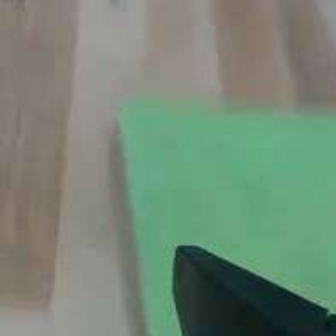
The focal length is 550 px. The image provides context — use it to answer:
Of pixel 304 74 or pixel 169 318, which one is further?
pixel 304 74

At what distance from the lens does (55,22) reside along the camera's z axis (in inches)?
14.07

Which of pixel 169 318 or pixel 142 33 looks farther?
pixel 142 33

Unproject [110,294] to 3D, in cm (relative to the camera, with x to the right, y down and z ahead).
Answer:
(-2.7, 5.9, 25.8)

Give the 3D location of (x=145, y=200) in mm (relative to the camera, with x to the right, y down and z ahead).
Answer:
(-12, 17, 292)

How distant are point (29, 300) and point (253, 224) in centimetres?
12.1

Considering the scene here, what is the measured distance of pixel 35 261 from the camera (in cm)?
25.7

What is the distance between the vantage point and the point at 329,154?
0.344m

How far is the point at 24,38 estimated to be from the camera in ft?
1.127

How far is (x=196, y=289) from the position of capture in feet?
0.320

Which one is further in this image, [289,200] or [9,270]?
[289,200]

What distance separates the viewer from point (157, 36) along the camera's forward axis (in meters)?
0.373

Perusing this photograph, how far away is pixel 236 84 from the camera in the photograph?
36.1 cm

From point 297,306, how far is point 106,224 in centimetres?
20.1

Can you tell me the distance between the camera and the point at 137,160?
1.004 feet

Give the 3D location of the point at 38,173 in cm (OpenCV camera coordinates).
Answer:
(-6.8, 0.3, 28.7)

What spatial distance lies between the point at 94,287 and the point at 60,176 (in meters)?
0.064

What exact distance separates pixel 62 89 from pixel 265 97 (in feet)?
0.404

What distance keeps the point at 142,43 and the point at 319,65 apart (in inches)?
4.52

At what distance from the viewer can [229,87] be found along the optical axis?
1.177ft

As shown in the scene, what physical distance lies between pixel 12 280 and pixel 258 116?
0.178 m
